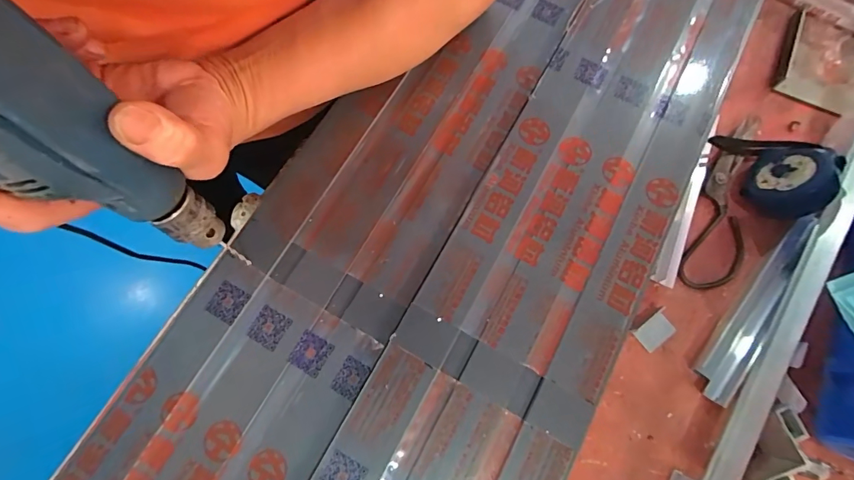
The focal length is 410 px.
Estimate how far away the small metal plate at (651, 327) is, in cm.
37.0
